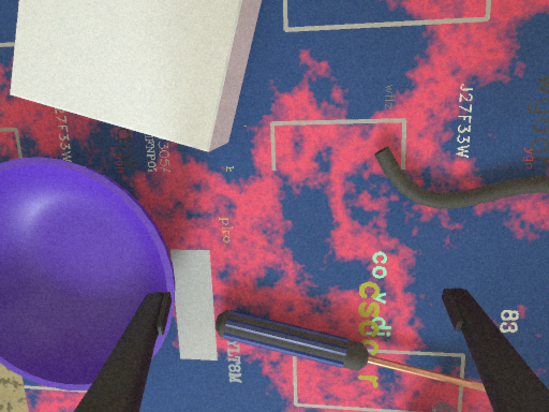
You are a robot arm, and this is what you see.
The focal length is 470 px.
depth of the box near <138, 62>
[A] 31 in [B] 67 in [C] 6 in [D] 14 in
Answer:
[C]
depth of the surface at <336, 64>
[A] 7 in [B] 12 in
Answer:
[A]
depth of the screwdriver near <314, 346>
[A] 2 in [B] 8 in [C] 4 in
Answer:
[B]
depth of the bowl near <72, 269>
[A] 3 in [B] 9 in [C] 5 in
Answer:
[B]
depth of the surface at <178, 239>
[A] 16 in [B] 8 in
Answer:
[B]
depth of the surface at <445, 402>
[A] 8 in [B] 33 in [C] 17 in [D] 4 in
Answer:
[A]
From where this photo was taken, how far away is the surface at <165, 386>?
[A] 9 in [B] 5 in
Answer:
[A]
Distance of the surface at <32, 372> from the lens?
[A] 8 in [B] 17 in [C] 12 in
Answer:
[A]
